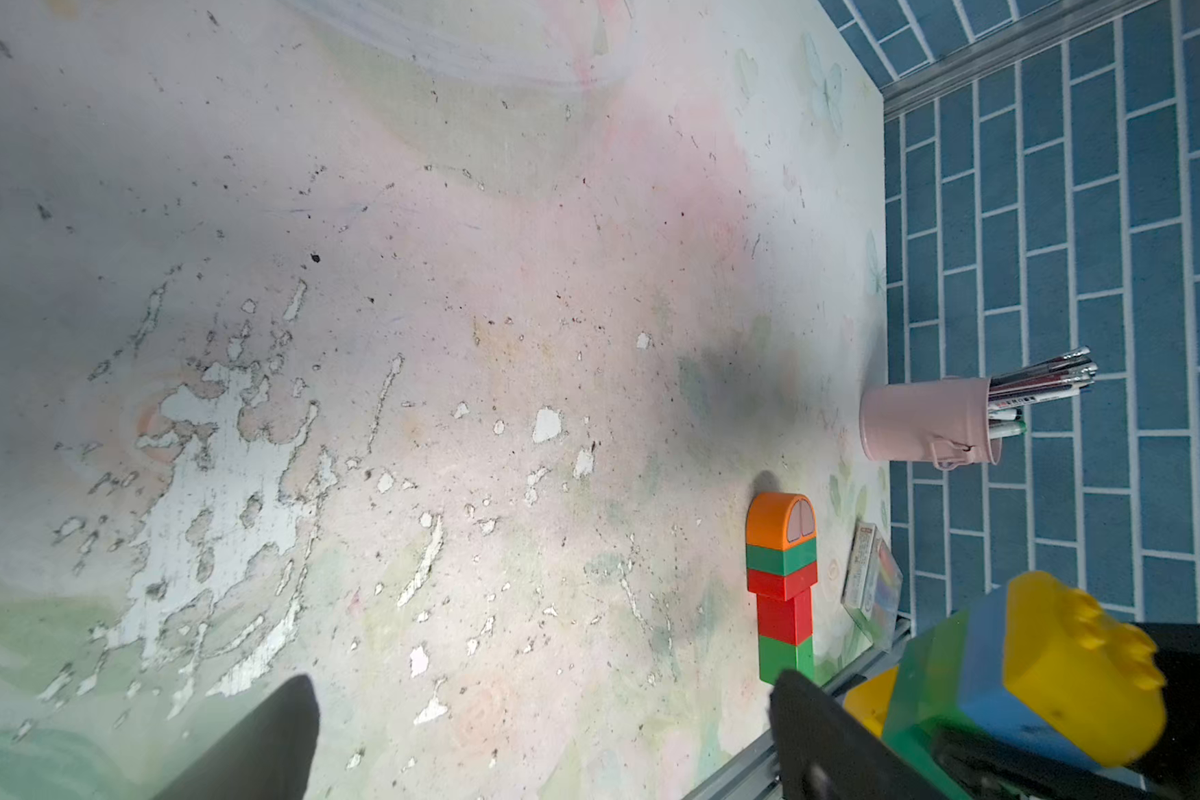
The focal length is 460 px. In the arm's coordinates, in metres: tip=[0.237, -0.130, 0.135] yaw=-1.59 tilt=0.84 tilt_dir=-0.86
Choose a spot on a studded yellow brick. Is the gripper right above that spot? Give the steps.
Studded yellow brick: pixel (1074, 675)
Spot straight below the gripper: (349, 561)
Offset right in the picture ≈ 0.184 m
Offset up in the picture ≈ -0.029 m
Picture right, in the arm's axes = (cos(yaw), sin(yaw)) = (cos(-1.59), sin(-1.59)) = (-0.019, -1.000)
Picture up, in the arm's axes = (-sin(yaw), cos(yaw)) = (1.000, -0.019)
Move = offset right · picture right + offset up · picture up = 0.184 · (-0.019, -1.000) + (-0.029) · (1.000, -0.019) = (-0.032, -0.183) m
Goal = tip + move = (0.237, -0.130) + (-0.032, -0.183) = (0.205, -0.313) m
Distance to move = √((-0.032)² + (-0.183)²) = 0.186 m
Lined up (within 0.02 m)? 0.186 ≥ 0.02, so no
